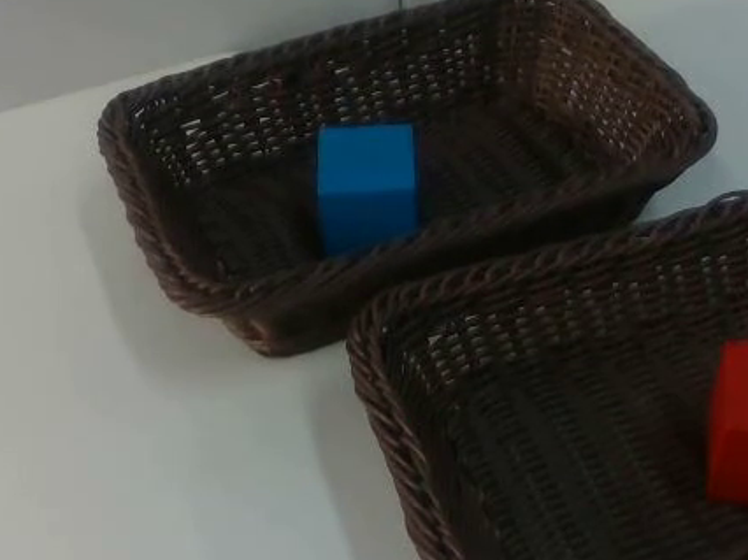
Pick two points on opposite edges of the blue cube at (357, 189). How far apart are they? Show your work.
Actual size ≈ 4.8 cm
Endpoints: (318, 189), (417, 189)
Apparent size = 417 - 318 = 99 px
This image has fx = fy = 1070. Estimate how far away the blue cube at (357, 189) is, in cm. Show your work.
Depth = focal length · actual size / apparent size = 1070 · 4.8 / 99 = 51.9 cm
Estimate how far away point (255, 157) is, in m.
0.62
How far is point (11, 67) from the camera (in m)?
0.69
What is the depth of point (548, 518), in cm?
46.4
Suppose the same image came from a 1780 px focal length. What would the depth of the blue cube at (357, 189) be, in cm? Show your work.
Depth = focal length · actual size / apparent size = 1780 · 4.8 / 99 = 86.3 cm
